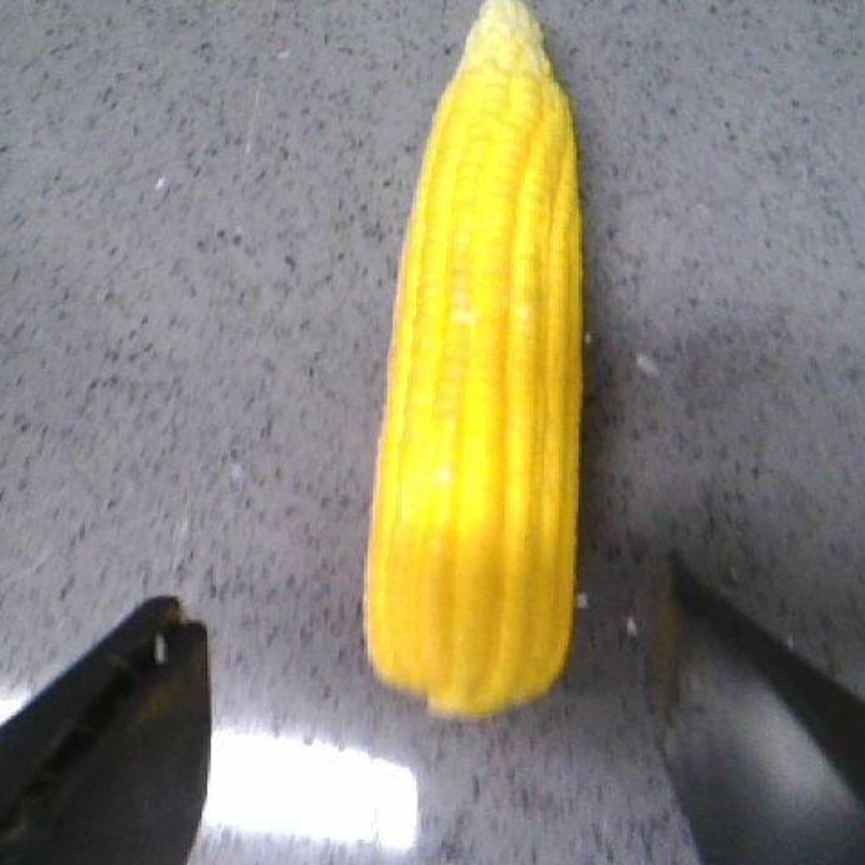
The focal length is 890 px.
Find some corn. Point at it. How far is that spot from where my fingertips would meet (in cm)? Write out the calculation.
Where the fingertips would meet: pixel (430, 655), depth ≈ 11.7 cm
Corn: pixel (474, 496), depth ≈ 19.9 cm
Forward = object depth − fingertip depth = 19.9 − 11.7 = 8.2 cm
Right of the fingertips ≈ 1.2 cm
Down from the fingertips ≈ -1.3 cm
Distance = √(forward² + right² + down²) = √(8.2² + 1.2² + (-1.3)²) = 8.4 cm
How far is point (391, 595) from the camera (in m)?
0.20
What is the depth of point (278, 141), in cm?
27.2
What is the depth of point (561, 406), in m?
0.21
